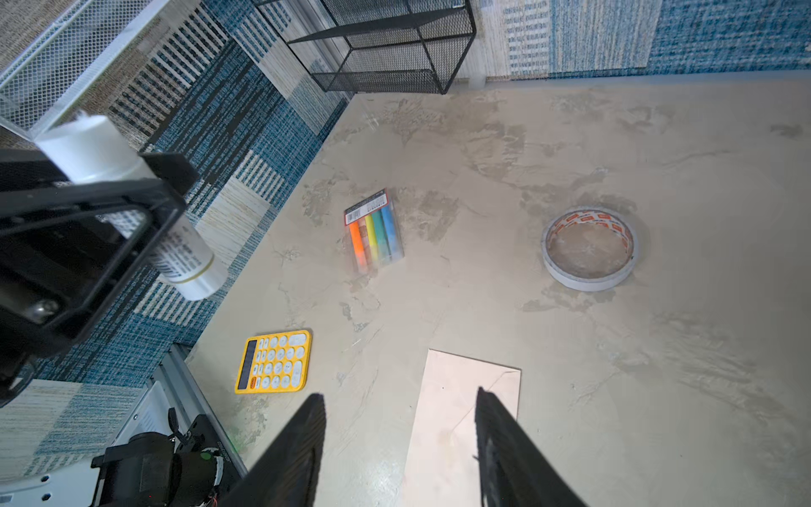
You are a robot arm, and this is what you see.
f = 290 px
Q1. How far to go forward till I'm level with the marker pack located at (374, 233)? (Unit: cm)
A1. around 37.9 cm

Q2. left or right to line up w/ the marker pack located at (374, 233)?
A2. left

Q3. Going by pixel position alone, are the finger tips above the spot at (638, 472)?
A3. yes

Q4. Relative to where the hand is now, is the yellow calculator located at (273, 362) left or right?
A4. left

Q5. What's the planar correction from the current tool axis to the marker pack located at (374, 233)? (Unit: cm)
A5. 3.9 cm to the left, 10.5 cm down

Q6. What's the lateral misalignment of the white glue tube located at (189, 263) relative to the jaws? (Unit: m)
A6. 0.109 m to the left

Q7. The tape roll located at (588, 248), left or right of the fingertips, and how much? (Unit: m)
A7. 0.223 m to the right

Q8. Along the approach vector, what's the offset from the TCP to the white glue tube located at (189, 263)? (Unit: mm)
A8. around 70 mm

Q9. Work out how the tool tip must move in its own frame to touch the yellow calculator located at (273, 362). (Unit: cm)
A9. 20.2 cm to the left, 27.3 cm down, 27.7 cm forward

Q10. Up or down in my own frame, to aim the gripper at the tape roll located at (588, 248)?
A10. down

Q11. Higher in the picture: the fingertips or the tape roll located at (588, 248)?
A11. the tape roll located at (588, 248)

